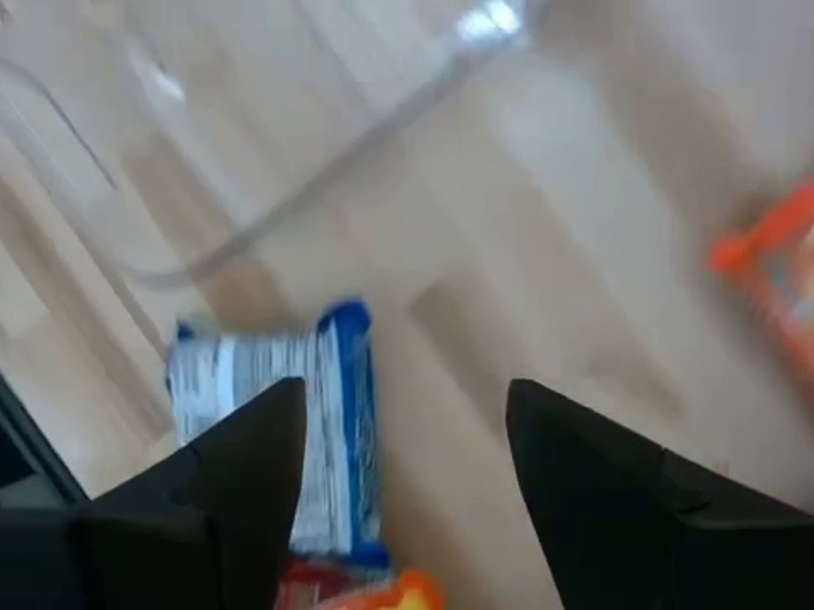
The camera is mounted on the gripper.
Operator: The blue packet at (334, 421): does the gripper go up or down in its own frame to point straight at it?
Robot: Shift down.
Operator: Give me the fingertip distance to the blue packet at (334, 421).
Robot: My estimate: 14.7cm.
